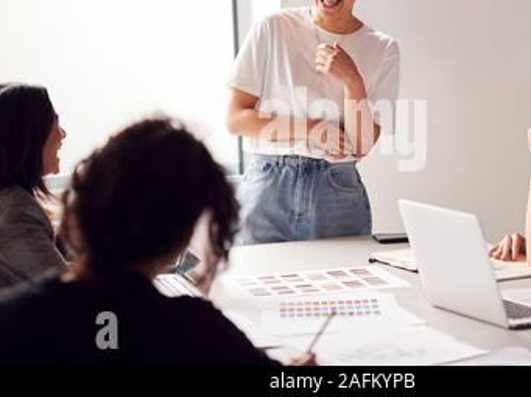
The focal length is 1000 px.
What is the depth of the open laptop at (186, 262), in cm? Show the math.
Edges: (204, 216), (202, 297)
Actual span ≈ 20.1 cm
Span in the image = √((204 - 202)² + (297 - 216)²) = 81 px
Distance from the camera = focal length · actual span / span in the image = 1000 · 20.1 / 81 = 248.1 cm
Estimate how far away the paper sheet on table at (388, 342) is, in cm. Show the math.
Edges: (313, 351), (485, 351)
Actual span ≈ 31.8 cm
Span in the image = 485 - 313 = 172 px
Distance from the camera = focal length · actual span / span in the image = 1000 · 31.8 / 172 = 184.9 cm
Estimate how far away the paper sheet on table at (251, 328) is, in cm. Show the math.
Edges: (223, 311), (275, 349)
Actual span ≈ 12.7 cm
Span in the image = √((275 - 223)² + (349 - 311)²) = 64 px
Distance from the camera = focal length · actual span / span in the image = 1000 · 12.7 / 64 = 198.4 cm
